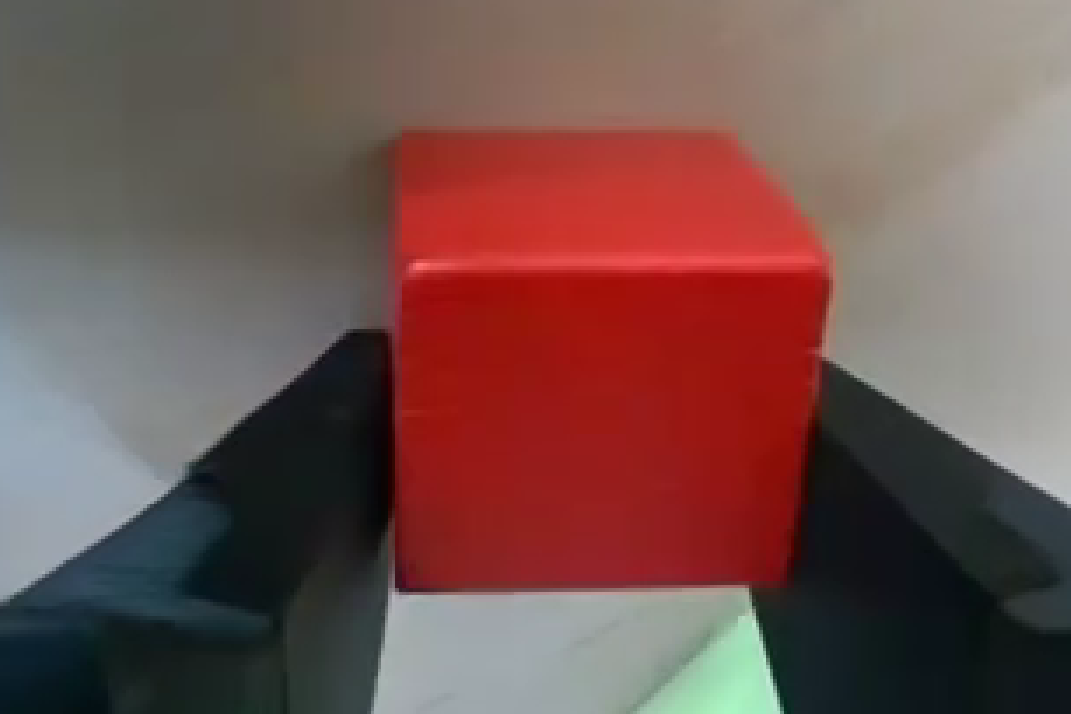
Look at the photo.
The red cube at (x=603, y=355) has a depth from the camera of 8.0 centimetres.
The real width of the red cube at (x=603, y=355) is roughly 3.0 centimetres.
